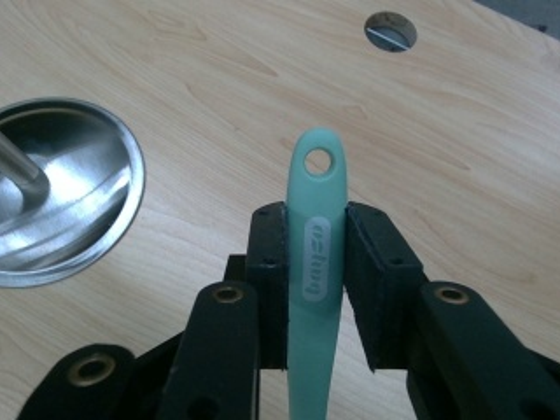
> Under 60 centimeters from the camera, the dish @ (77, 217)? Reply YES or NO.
YES.
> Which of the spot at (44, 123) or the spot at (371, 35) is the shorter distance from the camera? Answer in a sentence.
Comparing how far the spot at (44, 123) and the spot at (371, 35) are from the camera, the nearer is the spot at (44, 123).
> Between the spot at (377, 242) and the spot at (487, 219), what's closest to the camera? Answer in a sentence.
Of the spot at (377, 242) and the spot at (487, 219), nearest the camera position is the spot at (377, 242).
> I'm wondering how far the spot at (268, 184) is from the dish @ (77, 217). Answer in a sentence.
The actual distance between the dish @ (77, 217) and the spot at (268, 184) is close to 14 centimeters.
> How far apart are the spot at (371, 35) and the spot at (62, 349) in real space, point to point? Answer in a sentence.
The distance of the spot at (371, 35) from the spot at (62, 349) is about 35 centimeters.
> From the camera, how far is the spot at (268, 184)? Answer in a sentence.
The spot at (268, 184) has a depth from the camera of 29 centimeters.
